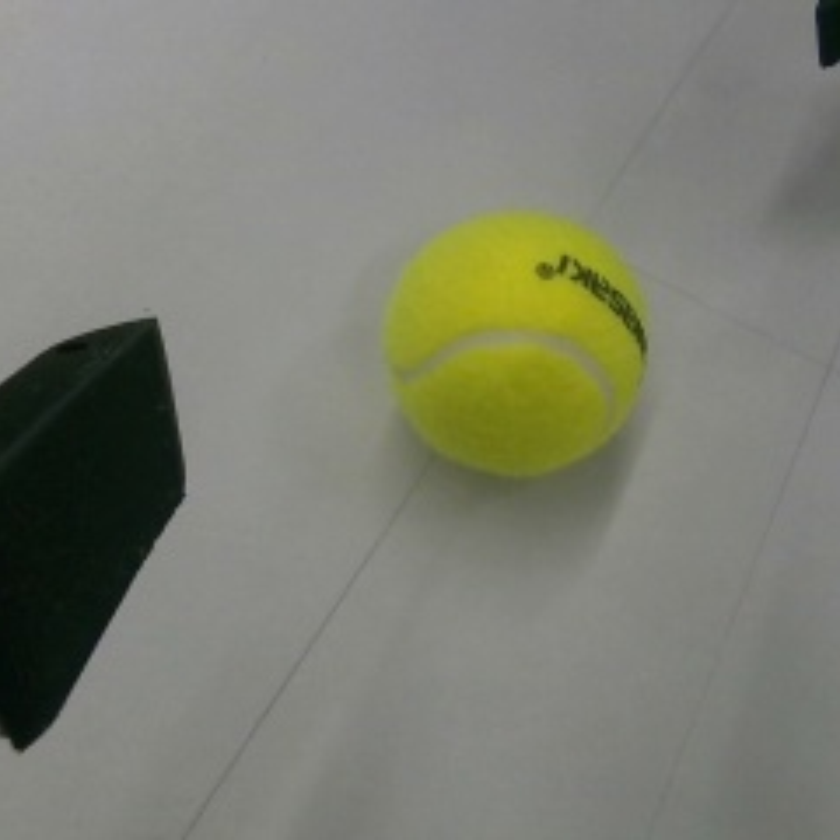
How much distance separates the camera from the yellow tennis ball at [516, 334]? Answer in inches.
6.5in.

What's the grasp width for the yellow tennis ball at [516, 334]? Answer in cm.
6.1cm.

